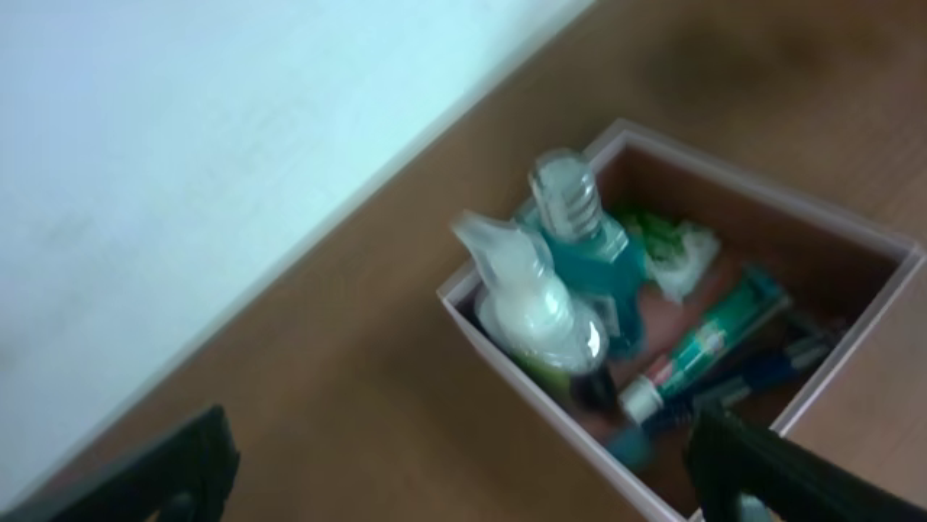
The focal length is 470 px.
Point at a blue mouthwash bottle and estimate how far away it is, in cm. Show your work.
Pixel: (597, 254)
Opposite edges: (558, 274), (625, 232)
Size in the image = √((625 − 558)² + (274 − 232)²) = 79 px
True size ≈ 4.4 cm
Depth = focal length × true size ÷ size in the image = 470 × 4.4 ÷ 79 = 26.2 cm
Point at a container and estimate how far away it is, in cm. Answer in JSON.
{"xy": [842, 263], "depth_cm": 28.6}
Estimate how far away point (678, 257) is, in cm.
35.3
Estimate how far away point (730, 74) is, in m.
0.480
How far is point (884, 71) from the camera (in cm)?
42.0
